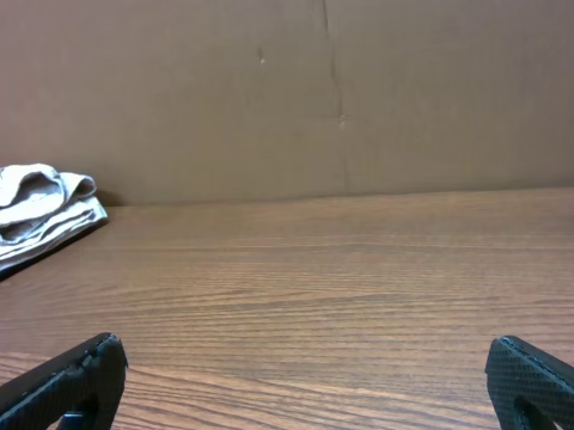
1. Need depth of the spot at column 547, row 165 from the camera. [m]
0.54
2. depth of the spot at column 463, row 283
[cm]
39
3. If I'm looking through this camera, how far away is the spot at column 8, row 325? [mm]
476
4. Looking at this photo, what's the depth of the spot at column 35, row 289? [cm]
54
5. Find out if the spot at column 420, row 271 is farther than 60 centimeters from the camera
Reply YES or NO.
NO.
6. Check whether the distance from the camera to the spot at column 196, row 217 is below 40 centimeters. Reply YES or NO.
NO.
